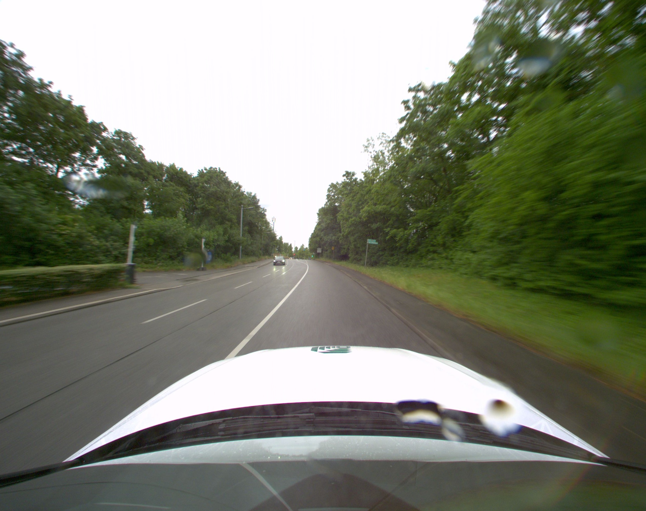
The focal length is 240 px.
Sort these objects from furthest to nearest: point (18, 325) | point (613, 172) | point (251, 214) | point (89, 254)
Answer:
point (251, 214) > point (89, 254) > point (18, 325) > point (613, 172)

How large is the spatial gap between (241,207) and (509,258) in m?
41.3

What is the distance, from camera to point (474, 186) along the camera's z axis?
7.50 meters

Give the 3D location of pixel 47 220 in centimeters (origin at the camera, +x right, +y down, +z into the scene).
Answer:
(-1739, -208, 1501)

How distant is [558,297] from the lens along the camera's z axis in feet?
20.3

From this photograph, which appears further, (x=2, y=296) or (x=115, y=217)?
(x=115, y=217)

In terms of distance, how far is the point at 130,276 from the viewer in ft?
38.1

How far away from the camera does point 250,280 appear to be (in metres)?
15.0

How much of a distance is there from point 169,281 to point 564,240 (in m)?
17.8

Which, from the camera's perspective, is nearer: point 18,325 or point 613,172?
point 613,172

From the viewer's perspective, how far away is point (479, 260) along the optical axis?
37.2 feet

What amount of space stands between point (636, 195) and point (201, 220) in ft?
115

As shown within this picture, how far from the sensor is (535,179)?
5995 mm

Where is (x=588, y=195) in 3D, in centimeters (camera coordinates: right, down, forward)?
(571, -125, 528)

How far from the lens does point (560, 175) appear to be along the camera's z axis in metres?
5.64

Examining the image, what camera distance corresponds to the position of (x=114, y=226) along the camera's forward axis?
19.7 meters

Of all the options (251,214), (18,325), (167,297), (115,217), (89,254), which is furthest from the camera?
(251,214)

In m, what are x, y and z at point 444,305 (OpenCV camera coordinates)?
(3.16, 1.36, 6.49)

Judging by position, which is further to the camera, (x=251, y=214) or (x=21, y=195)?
(x=251, y=214)

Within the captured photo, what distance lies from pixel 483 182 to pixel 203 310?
9.12 meters

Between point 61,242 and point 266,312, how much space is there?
1854 cm

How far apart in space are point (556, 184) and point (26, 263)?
26.8 meters

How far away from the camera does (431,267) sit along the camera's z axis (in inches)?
640
